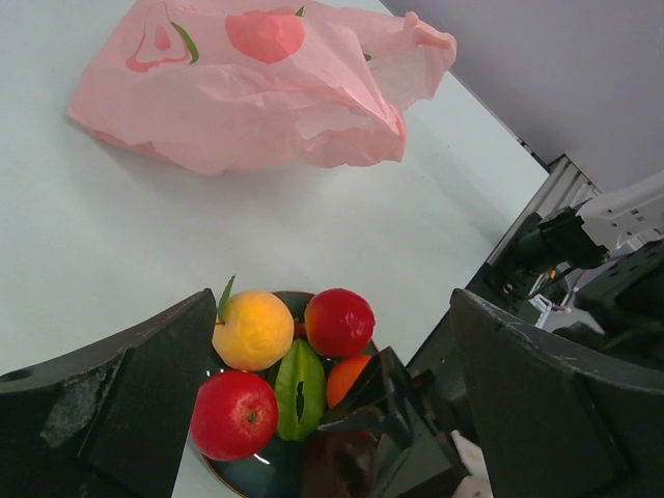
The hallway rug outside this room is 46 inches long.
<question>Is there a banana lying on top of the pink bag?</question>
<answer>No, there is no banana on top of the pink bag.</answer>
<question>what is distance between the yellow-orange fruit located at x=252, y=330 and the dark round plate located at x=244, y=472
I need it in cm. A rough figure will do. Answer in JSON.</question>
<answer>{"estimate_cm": 14}</answer>
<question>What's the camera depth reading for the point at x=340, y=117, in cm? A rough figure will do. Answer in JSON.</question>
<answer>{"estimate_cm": 32}</answer>
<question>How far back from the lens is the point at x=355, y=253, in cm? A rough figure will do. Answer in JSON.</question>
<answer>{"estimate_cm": 55}</answer>
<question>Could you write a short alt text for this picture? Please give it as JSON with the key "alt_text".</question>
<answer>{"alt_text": "A robot gripper over a dark dish of colorful fruit, with a pink plastic bag on a pale table"}</answer>
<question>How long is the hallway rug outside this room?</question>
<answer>46 inches</answer>
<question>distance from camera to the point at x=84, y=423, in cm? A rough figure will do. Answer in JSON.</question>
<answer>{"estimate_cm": 7}</answer>
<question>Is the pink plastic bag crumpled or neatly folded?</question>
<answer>Crumpled</answer>
